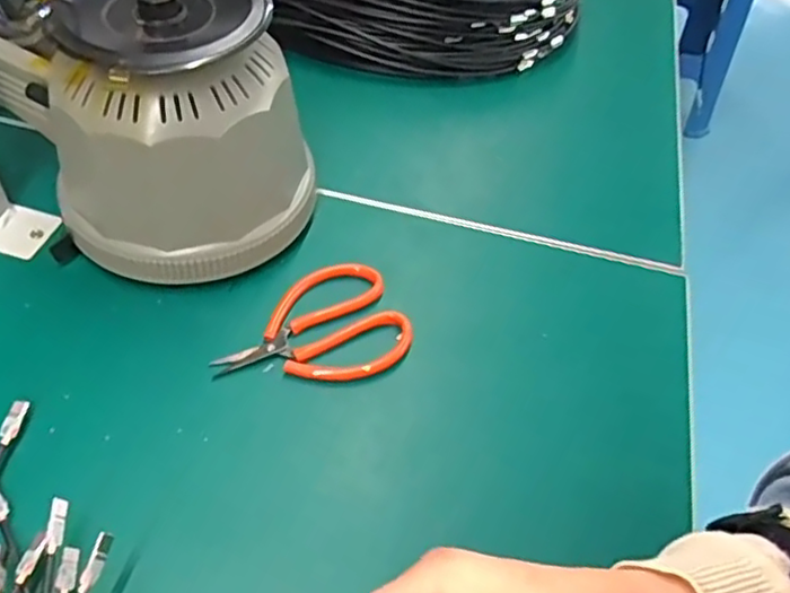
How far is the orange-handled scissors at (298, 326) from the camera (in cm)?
42.1
